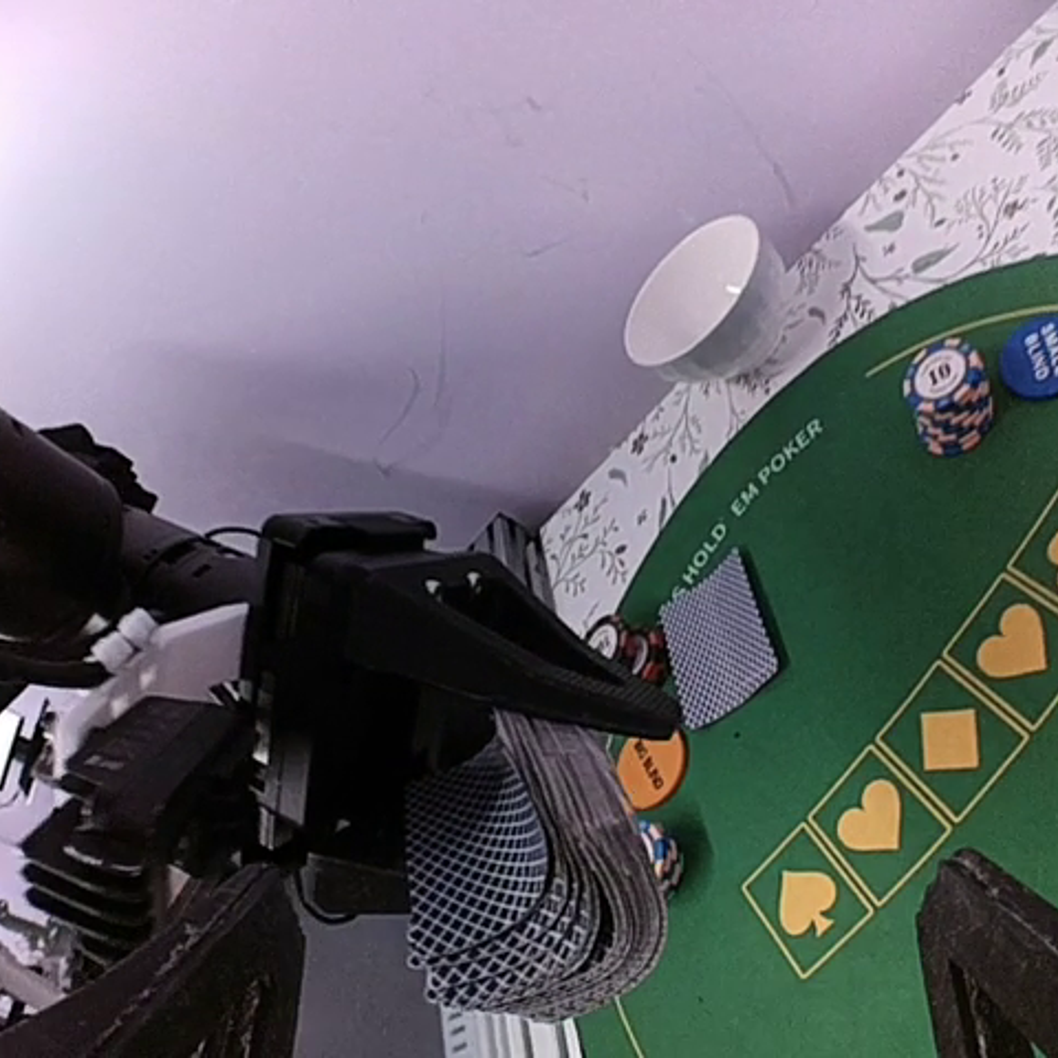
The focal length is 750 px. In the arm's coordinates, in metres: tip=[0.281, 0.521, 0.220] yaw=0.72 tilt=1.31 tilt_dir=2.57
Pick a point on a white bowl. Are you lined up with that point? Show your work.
White bowl: at (732, 314)
Going straight down, the gripper lands at: (1046, 953)
Offset right in the image ≈ -0.030 m
Offset up in the image ≈ 0.343 m
Image right, in the arm's axes = (cos(yaw), sin(yaw)) = (cos(0.72), sin(0.72)) = (0.752, 0.659)
Image up, in the arm's axes = (-sin(yaw), cos(yaw)) = (-0.659, 0.752)
Move = offset right * image right + offset up * image up = -0.030 * (0.752, 0.659) + 0.343 * (-0.659, 0.752) = (-0.249, 0.238) m
New position = tip + move = (0.281, 0.521) + (-0.249, 0.238) = (0.032, 0.759) m
Length of the move = sqrt((-0.249)^2 + 0.238^2) = 0.344 m
Lined up (within 0.02 m)? 0.344 >= 0.02, so no
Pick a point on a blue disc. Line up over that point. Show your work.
Blue disc: at (1050, 351)
Going straight down, the gripper lands at: (1046, 953)
Offset right in the image ≈ 0.099 m
Offset up in the image ≈ 0.234 m
Image right, in the arm's axes = (cos(yaw), sin(yaw)) = (cos(0.72), sin(0.72)) = (0.752, 0.659)
Image up, in the arm's axes = (-sin(yaw), cos(yaw)) = (-0.659, 0.752)
Move = offset right * image right + offset up * image up = 0.099 * (0.752, 0.659) + 0.234 * (-0.659, 0.752) = (-0.080, 0.241) m
New position = tip + move = (0.281, 0.521) + (-0.080, 0.241) = (0.201, 0.762) m
Length of the move = sqrt((-0.080)^2 + 0.241^2) = 0.254 m
Lined up to begin with (within 0.02 m)? 0.254 >= 0.02, so no
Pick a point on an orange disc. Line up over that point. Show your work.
Orange disc: at (649, 765)
Going straight down, the gripper lands at: (1046, 953)
Offset right in the image ≈ -0.175 m
Offset up in the image ≈ 0.144 m
Image right, in the arm's axes = (cos(yaw), sin(yaw)) = (cos(0.72), sin(0.72)) = (0.752, 0.659)
Image up, in the arm's axes = (-sin(yaw), cos(yaw)) = (-0.659, 0.752)
Move = offset right * image right + offset up * image up = -0.175 * (0.752, 0.659) + 0.144 * (-0.659, 0.752) = (-0.226, -0.007) m
New position = tip + move = (0.281, 0.521) + (-0.226, -0.007) = (0.055, 0.514) m
Length of the move = sqrt((-0.226)^2 + (-0.007)^2) = 0.226 m
Lined up to begin with (within 0.02 m)? 0.226 >= 0.02, so no
